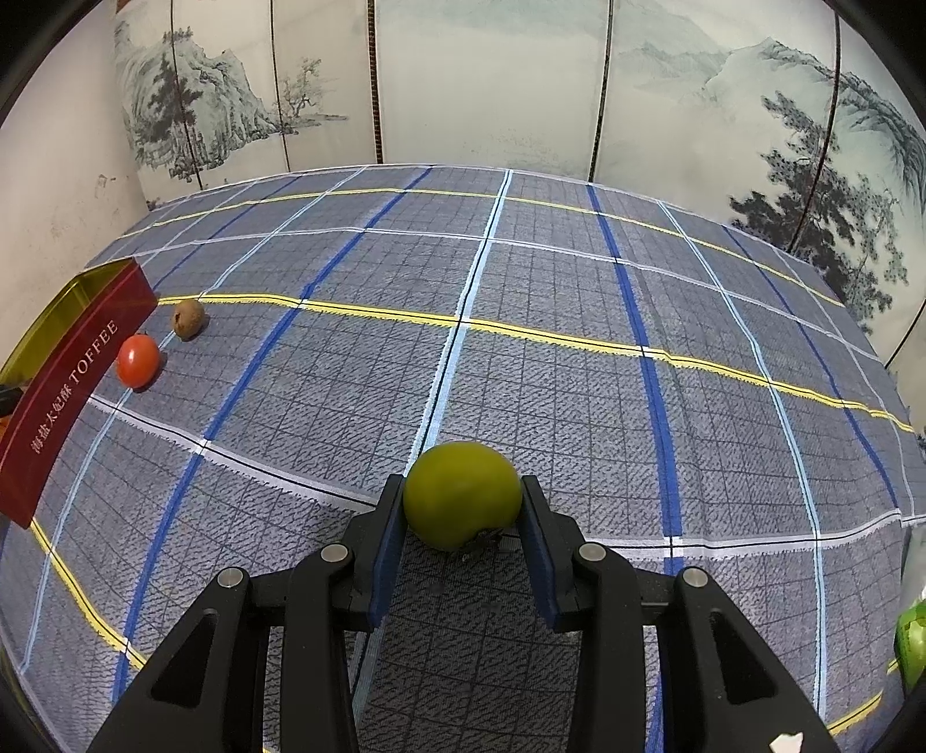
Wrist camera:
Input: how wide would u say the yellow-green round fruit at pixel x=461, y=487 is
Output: Close to 0.035 m.
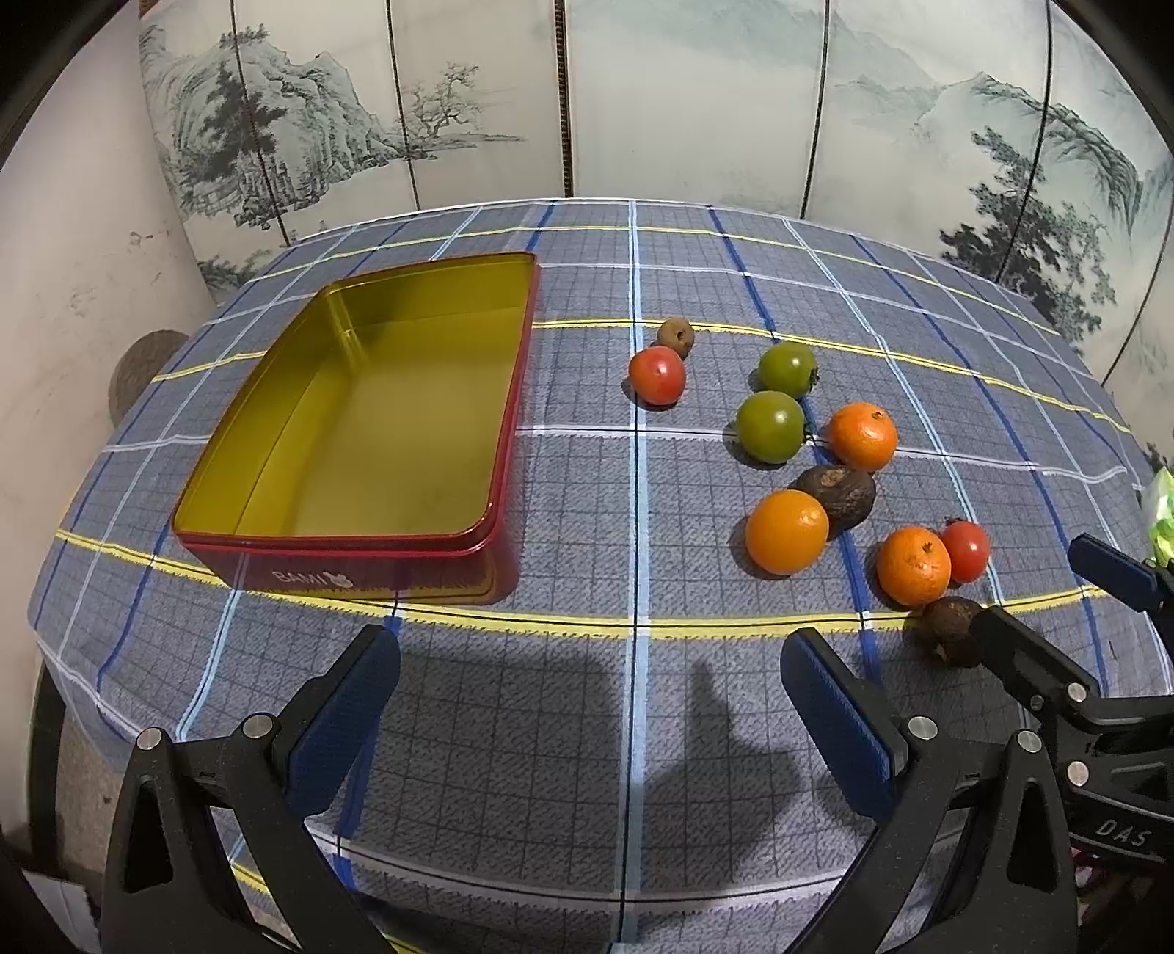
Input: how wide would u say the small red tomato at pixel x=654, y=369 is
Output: Close to 0.031 m.
